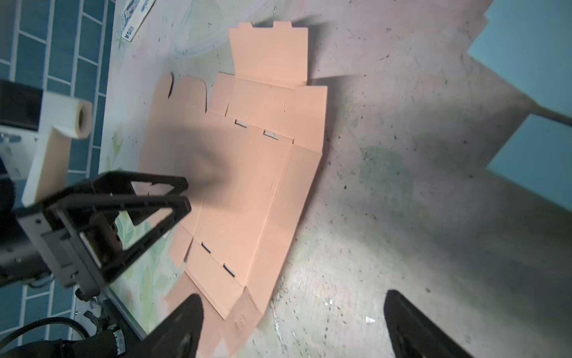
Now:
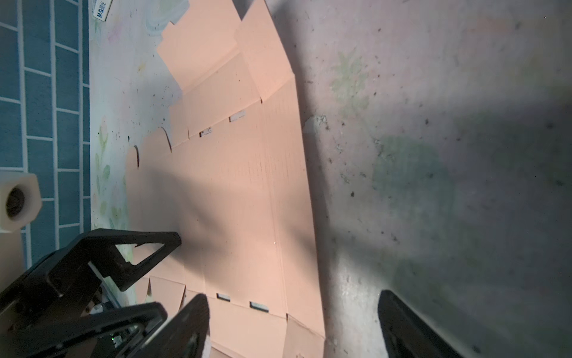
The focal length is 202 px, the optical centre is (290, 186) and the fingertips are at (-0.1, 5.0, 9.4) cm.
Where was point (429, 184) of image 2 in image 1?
[397, 179]
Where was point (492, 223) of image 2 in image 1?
[435, 203]
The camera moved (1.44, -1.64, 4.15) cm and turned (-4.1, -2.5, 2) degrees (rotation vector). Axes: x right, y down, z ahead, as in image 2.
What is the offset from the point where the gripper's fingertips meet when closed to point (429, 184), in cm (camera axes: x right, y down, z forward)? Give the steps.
In image 1: (397, 179)
Lens distortion: small
With the camera's turn undone = (397, 179) rotated by (4.1, 2.5, -2) degrees = (409, 160)
Disparity in y = 160 - 184 = -24 px
Pixels from centre = 160 - 186 = -26 px
Depth = (focal length × move down - pixels from centre × move ahead) / disparity = (202 × (-1.64) - (-26) × 4.15) / (-24) = (-331.28 - (-107.9)) / (-24) = -223.38 / (-24) = 9.3 cm
Right of the camera = (x - centre x) × depth / focal length = (429 - 290) × 9.3 / 202 = 6.4 cm
Down from the camera = (y - centre y) × depth / focal length = (184 - 186) × 9.3 / 202 = -0.1 cm
From the fingertips = (right, down, depth) - fingertips = (6.4, -0.1, 9.3) - (-0.1, 5.0, 9.4) = (6.5, -5.1, -0.1) cm
Between the fingers? no
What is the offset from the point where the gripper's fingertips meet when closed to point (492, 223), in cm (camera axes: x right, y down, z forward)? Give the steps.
In image 1: (435, 203)
Lens distortion: small
With the camera's turn undone = (435, 203) rotated by (4.1, 2.5, -2) degrees = (449, 183)
Disparity in x = 449 - 492 = -43 px
Pixels from centre = 449 - 290 = 159 px
Depth = (focal length × move right - pixels from centre × move ahead) / disparity = (202 × 1.44 - 159 × 4.15) / (-43) = (290.88 - 659.85) / (-43) = -368.97 / (-43) = 8.6 cm
Right of the camera ≈ 8.6 cm
Down from the camera ≈ 1.4 cm
From the fingertips = (right, down, depth) - fingertips = (8.6, 1.4, 8.6) - (-0.1, 5.0, 9.4) = (8.7, -3.6, -0.8) cm
Between the fingers? no
